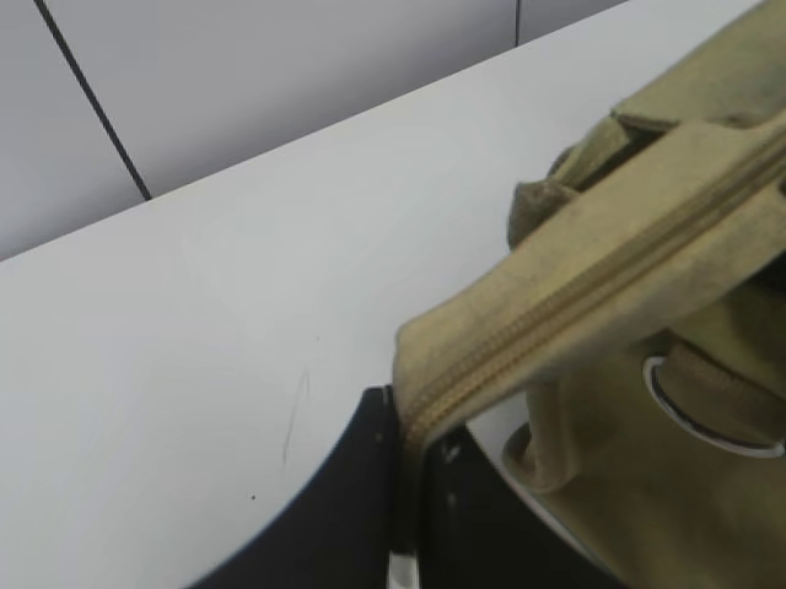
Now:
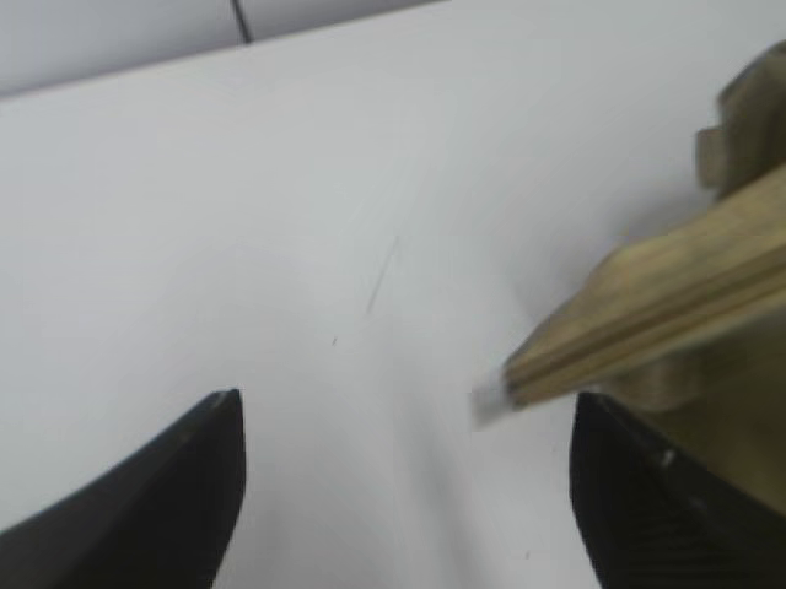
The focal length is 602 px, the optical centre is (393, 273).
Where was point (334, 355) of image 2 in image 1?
[265, 503]
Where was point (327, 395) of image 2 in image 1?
hidden
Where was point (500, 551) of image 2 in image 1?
out of view
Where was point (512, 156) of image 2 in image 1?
[408, 267]
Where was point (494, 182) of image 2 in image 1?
[395, 294]
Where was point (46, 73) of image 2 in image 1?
out of view
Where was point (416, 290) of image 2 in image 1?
[338, 416]
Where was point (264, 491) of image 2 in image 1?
out of view
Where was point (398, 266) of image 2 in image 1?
[317, 396]
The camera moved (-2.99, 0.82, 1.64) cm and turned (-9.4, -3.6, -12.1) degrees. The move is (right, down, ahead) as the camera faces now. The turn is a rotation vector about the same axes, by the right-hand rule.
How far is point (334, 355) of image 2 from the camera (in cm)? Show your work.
Match in image 1: (265, 503)
Lens distortion: small
With the camera's turn undone = (265, 503) rotated by (9.4, 3.6, 12.1) degrees = (276, 368)
Parallax in x = 276 − 334 = -58 px
Pixels from centre = 276 − 393 = -117 px
Depth = (focal length × move right − pixels from centre × move ahead) ÷ parallax = (602 × (-2.99) − (-117) × 1.64) ÷ (-58) = (-1799.98 − (-191.88)) ÷ (-58) = -1608.1 ÷ (-58) = 27.7 cm
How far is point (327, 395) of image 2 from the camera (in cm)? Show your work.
Match in image 1: hidden, so can't triangulate
Estimated depth ≈ 27.4 cm
